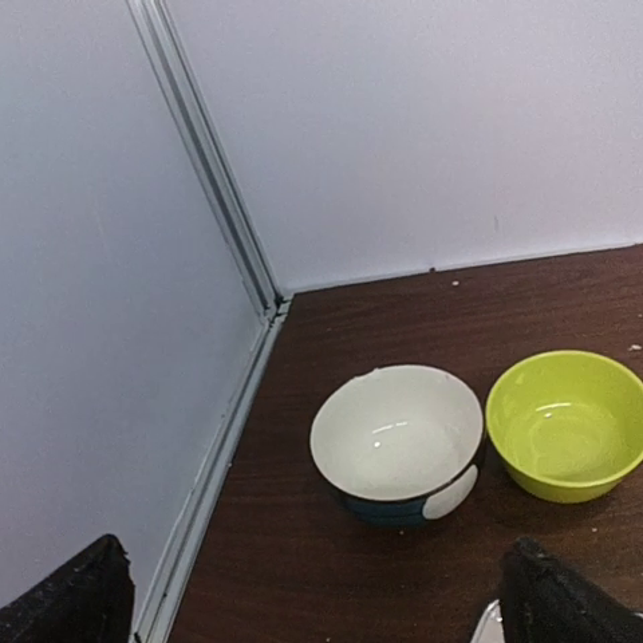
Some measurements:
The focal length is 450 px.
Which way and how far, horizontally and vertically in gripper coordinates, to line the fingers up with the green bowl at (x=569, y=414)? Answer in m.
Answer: 0.183 m to the right, then 0.084 m down.
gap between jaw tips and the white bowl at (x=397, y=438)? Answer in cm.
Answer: 23.2 cm.
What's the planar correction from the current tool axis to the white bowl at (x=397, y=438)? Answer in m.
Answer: 0.058 m to the right, then 0.112 m down.
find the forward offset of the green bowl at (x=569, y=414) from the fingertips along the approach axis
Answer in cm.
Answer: 17.6 cm.
